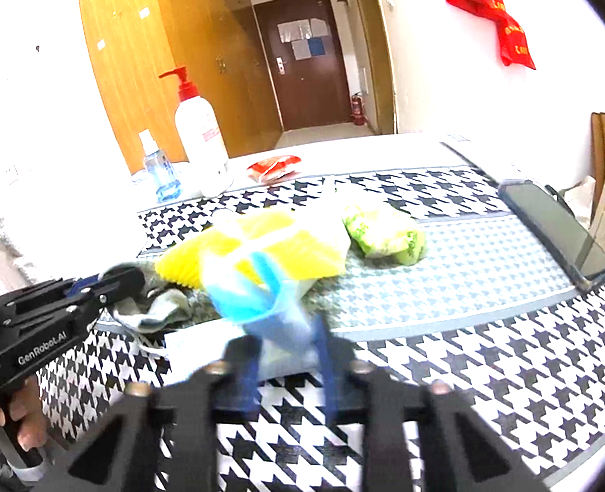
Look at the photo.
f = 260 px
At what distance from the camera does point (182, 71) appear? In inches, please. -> From the lens, point (182, 71) is about 10.7 in away.
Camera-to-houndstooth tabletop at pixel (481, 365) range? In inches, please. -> The estimated depth of the houndstooth tabletop at pixel (481, 365) from the camera is 4.6 in.
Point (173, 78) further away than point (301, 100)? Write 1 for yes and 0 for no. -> 0
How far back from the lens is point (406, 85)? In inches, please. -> Point (406, 85) lies at roughly 53.8 in from the camera.
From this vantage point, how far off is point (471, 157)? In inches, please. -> In camera coordinates, point (471, 157) has a depth of 12.2 in.
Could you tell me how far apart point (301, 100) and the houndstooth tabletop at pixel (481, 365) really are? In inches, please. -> The distance separating point (301, 100) and the houndstooth tabletop at pixel (481, 365) is roughly 153.0 in.
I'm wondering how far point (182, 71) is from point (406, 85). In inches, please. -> Point (406, 85) and point (182, 71) sit about 62.7 in from each other.
